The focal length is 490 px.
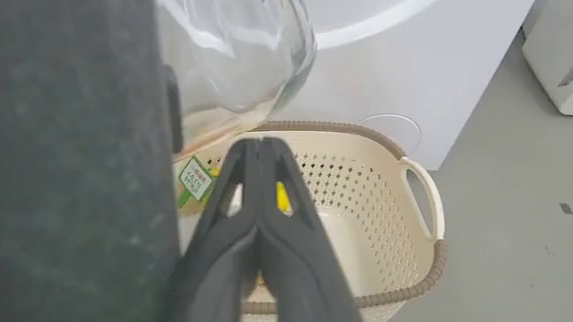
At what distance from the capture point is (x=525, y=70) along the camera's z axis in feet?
3.392

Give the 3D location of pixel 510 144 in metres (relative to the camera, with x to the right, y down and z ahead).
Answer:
(0.396, -0.030, 0.875)

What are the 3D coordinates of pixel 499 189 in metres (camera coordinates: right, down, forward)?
(0.342, 0.045, 0.799)

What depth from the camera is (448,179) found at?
2.616 ft

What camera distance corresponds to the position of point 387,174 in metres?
0.622

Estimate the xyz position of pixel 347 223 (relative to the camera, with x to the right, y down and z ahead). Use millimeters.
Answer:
(83, 87, 695)

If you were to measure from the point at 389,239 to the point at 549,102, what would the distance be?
56.7 cm

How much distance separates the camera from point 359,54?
0.580 meters

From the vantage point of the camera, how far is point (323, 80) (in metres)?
0.606

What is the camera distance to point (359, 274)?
2.121ft

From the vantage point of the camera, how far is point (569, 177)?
2.743ft

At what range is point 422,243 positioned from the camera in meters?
0.546

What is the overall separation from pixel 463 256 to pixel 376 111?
24.4cm

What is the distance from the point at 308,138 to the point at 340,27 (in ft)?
0.483

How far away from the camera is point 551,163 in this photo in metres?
0.853

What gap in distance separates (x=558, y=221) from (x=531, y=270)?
120 mm

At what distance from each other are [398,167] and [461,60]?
154mm
